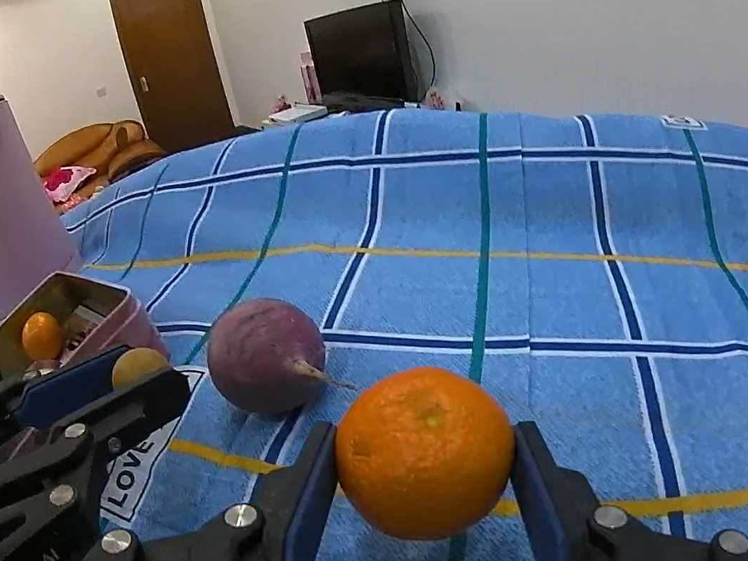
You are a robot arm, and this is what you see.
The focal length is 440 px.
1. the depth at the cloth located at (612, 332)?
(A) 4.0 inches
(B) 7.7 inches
B
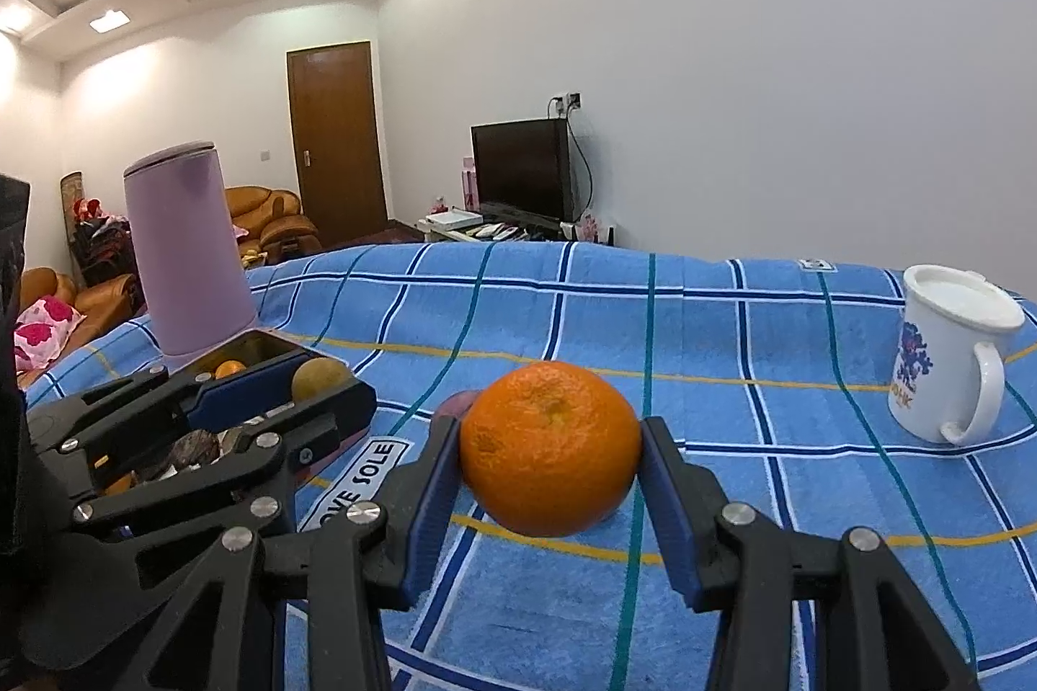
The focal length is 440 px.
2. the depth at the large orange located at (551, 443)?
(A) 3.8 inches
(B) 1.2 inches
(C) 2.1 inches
A
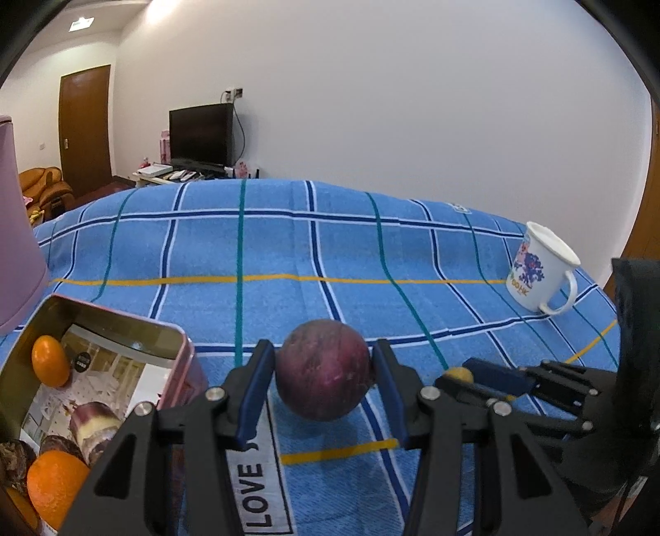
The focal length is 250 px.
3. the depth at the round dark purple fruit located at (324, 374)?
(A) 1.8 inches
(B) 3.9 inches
B
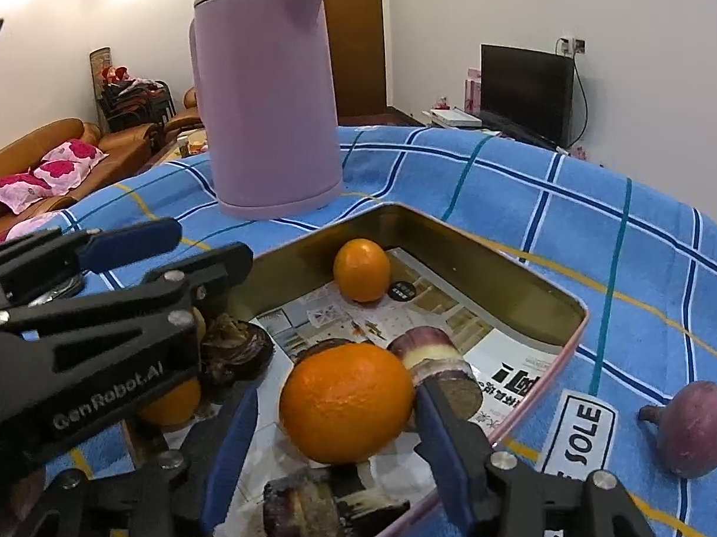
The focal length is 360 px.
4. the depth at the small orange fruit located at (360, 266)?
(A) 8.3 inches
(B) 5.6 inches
A
